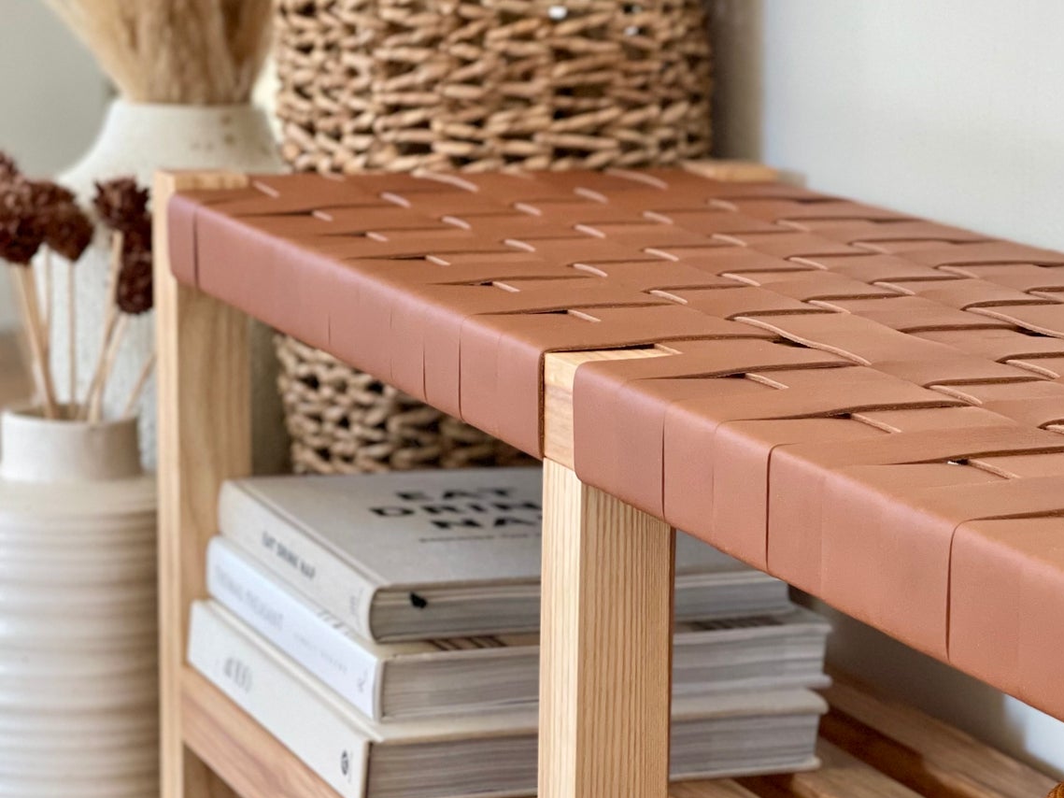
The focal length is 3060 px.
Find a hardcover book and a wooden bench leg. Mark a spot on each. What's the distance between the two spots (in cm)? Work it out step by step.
Hardcover book: at (469, 736), depth ≈ 156.0 cm
Wooden bench leg: at (182, 567), depth ≈ 176.3 cm
Gap in the image plane ≈ 20.2 cm
Depth gap = 176.3 − 156.0 = 20.3 cm
Straight-line distance = √(gap in the image plane² + depth gap²) = √(20.2² + 20.3²) = 28.6 cm
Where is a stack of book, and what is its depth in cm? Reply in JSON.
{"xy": [458, 636], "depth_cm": 158.6}
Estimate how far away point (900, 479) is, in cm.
112.8
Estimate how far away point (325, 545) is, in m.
1.62
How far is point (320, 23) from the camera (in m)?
1.79
